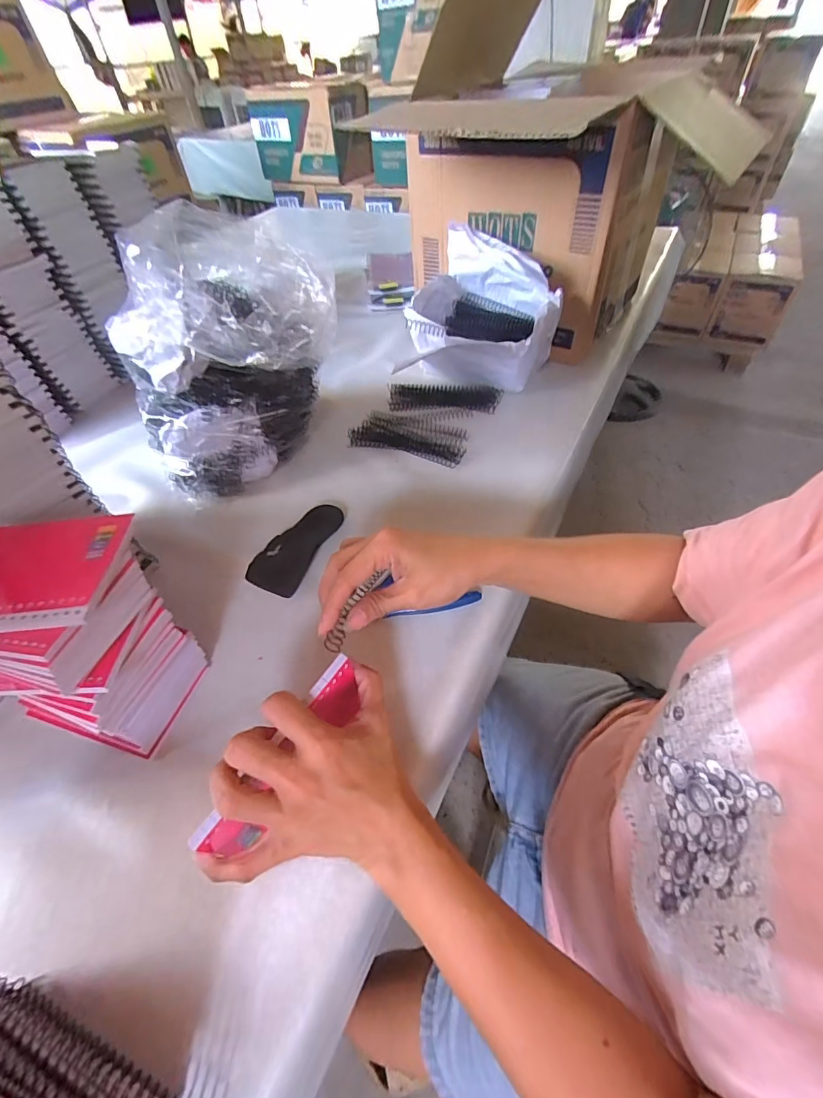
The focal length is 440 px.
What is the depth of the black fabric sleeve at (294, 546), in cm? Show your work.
Edge pixels: (324, 504), (264, 591)
Real size ≈ 11.3 cm
Size in pixels = sqrt((324 - 264)^2 + (591 - 504)^2) = 106 px
Depth = focal length * real size / size in pixels = 440 * 11.3 / 106 = 46.9 cm
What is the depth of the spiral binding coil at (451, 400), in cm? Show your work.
Edge pixels: (389, 396), (500, 400)
Real size ≈ 16.1 cm
Size in pixels = sqrt((500 - 389)^2 + (400 - 396)^2) = 111 px
Depth = focal length * real size / size in pixels = 440 * 16.1 / 111 = 63.8 cm
